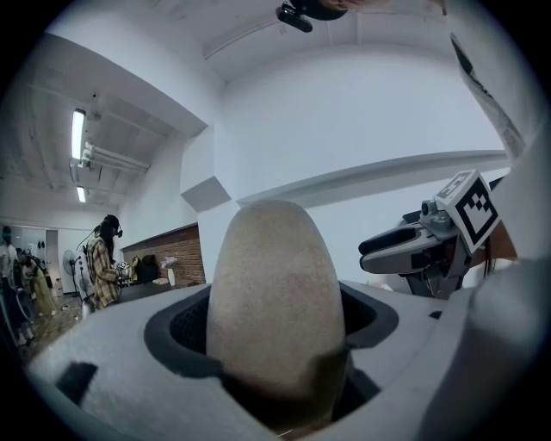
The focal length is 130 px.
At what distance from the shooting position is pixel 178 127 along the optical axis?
0.753 metres

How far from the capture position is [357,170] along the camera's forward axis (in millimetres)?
683

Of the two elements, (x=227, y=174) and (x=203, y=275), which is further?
(x=203, y=275)

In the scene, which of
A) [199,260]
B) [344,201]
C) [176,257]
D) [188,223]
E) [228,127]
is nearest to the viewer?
[344,201]

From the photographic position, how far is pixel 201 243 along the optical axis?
3.243ft

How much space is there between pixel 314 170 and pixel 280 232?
723 millimetres

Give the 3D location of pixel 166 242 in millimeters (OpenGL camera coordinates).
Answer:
(-1590, -346, -1549)

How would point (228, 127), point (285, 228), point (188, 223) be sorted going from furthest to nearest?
point (188, 223) > point (228, 127) > point (285, 228)

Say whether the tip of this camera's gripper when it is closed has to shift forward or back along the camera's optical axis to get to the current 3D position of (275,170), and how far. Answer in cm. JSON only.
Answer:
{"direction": "forward", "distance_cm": 69.4}

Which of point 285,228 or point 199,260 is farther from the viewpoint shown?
point 199,260

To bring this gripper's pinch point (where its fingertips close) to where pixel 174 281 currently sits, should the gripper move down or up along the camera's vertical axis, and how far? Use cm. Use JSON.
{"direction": "down", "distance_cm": 72.9}

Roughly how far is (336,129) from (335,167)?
0.892 feet

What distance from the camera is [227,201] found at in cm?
88.9

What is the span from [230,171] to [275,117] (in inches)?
21.14

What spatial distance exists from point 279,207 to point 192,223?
4.284 ft

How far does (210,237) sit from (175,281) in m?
1.045

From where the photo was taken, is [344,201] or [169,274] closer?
[344,201]

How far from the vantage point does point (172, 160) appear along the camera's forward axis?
139.2 centimetres

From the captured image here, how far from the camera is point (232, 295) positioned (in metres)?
0.072

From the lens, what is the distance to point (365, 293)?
0.077 metres

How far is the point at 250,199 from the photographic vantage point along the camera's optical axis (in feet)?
3.081

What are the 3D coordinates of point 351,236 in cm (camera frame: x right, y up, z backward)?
(49.0, -11.4, -76.3)

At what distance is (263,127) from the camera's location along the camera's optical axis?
2.822 feet

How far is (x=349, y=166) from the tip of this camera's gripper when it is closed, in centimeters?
75.5

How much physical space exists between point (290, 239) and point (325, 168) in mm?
732

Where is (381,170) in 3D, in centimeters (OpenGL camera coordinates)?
(71.4, 32.8, -69.8)

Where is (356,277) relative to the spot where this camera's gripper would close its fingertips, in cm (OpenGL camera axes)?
(52.6, -33.6, -61.9)
